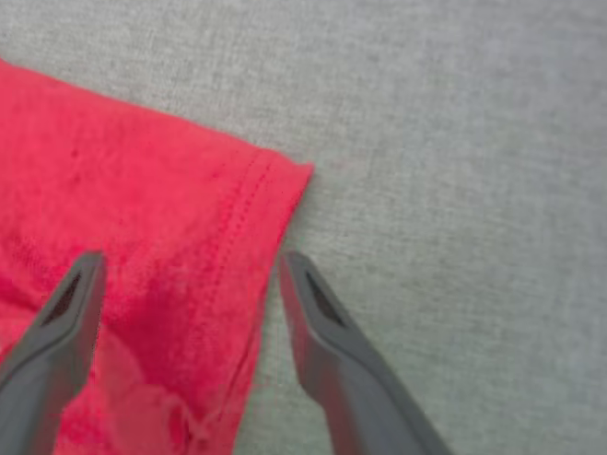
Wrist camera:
(1) Work out how far the bunched hem @ (258,188) is from the spot at (413,90). In cm, please. Number only.
Solution: 6.1
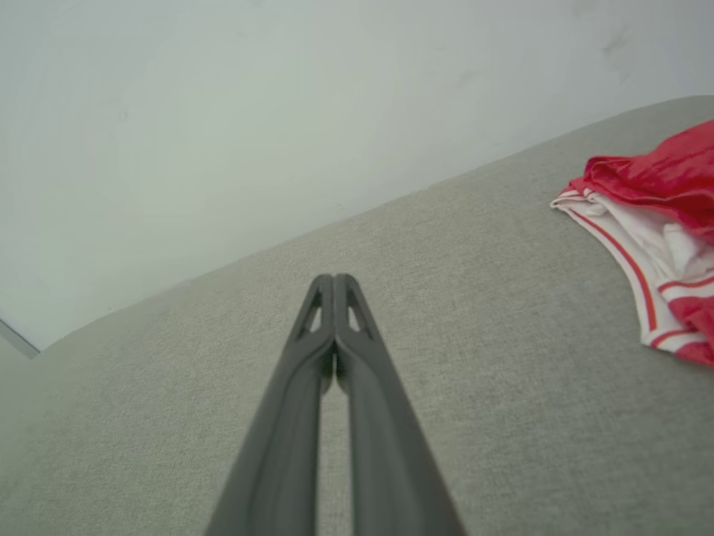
(2) Work out how far the spot at (563,237) is from the crumpled red jersey garment @ (712,171). In cm, please. Number only.
Solution: 9.0
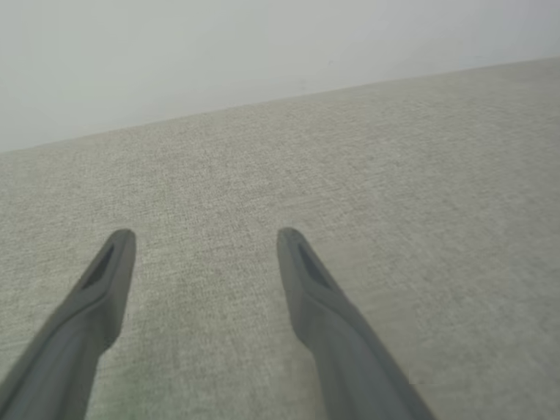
(3) Work out how far the pale wall @ (119,50) is from the spot at (39,251). In cm, please. Number only.
Solution: 34.4
